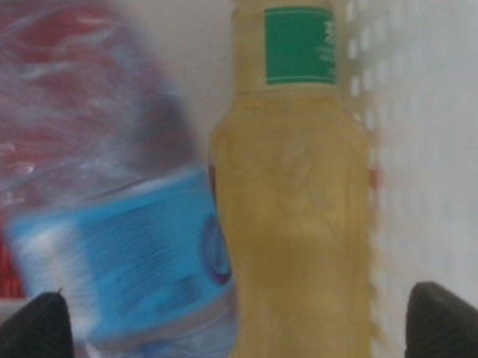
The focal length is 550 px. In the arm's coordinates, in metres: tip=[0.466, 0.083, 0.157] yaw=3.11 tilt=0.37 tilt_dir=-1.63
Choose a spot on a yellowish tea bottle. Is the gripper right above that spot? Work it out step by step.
Yellowish tea bottle: pixel (292, 212)
Where the gripper would land: (234, 272)
Gap right in the image: about 0.023 m
Gap up in the image: about 0.018 m
Image right, in the arm's axes = (cos(yaw), sin(yaw)) = (cos(3.11), sin(3.11)) = (-1.000, 0.032)
Image up, in the arm's axes = (-sin(yaw), cos(yaw)) = (-0.032, -1.000)
Move = gap right * image right + gap up * image up = 0.023 * (-1.000, 0.032) + 0.018 * (-0.032, -1.000) = (-0.024, -0.017) m
Target = tip + move = (0.466, 0.083) + (-0.024, -0.017) = (0.442, 0.066) m
Distance to move = sqrt((-0.024)^2 + (-0.017)^2) = 0.029 m
Lined up (within 0.02 m)? 0.029 >= 0.02, so no
